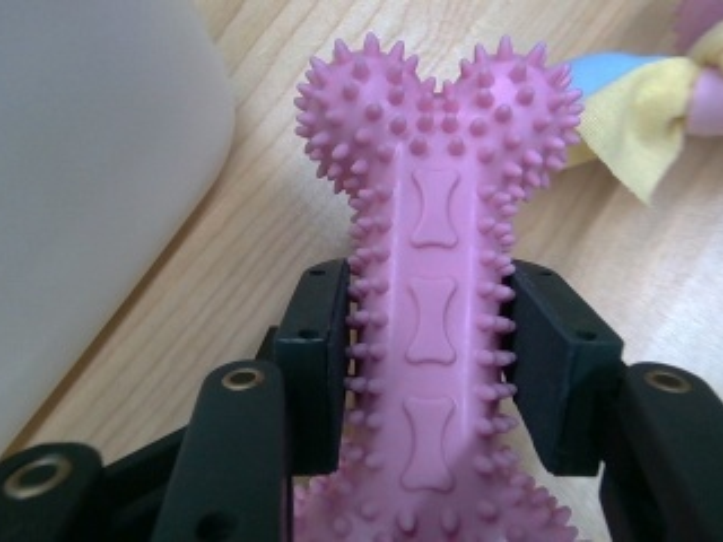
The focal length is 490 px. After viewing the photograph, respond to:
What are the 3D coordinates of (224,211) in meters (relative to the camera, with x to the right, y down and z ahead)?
(-0.040, -0.018, 0.146)

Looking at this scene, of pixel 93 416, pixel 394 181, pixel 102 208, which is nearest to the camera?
pixel 394 181

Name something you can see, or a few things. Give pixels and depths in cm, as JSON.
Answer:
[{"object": "pink spiky bone", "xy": [439, 260], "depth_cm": 7.9}]

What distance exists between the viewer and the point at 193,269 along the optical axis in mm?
142

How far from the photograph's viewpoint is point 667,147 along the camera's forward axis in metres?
0.114

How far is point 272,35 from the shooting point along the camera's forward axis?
0.161 metres

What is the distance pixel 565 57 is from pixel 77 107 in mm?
132

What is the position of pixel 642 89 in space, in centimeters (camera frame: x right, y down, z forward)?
(6.3, -4.1, 10.8)

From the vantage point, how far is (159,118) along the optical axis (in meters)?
0.104

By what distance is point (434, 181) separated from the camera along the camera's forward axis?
0.264ft

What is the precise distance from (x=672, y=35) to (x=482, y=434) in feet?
0.467

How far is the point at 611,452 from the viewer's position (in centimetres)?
6.9

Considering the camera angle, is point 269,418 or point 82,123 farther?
point 82,123

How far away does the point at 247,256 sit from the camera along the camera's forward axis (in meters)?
0.141

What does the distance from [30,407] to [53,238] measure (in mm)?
52

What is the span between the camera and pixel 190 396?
0.437 ft

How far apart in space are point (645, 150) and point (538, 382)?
0.227 ft

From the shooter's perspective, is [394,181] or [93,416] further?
[93,416]
